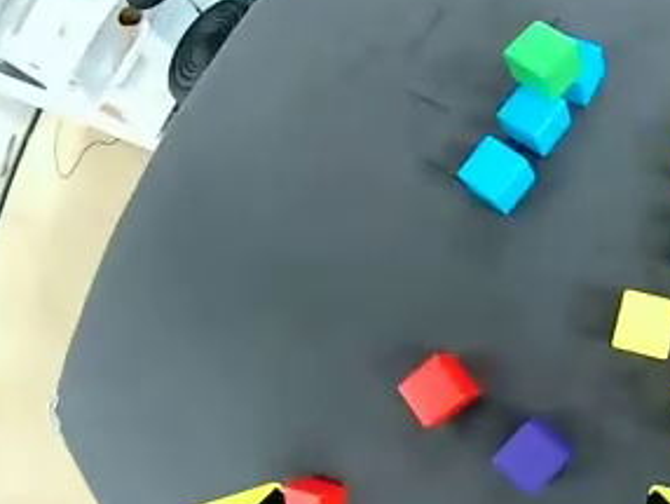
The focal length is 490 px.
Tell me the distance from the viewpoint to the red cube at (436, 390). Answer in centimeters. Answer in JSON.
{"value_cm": 25.8}
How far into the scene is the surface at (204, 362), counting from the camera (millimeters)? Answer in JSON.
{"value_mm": 401}
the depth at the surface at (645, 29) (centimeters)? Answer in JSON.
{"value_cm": 25.6}
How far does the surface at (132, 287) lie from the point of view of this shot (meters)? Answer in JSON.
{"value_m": 0.479}
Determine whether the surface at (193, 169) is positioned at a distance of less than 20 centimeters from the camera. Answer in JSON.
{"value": false}
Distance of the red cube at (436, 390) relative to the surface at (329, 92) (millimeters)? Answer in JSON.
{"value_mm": 246}
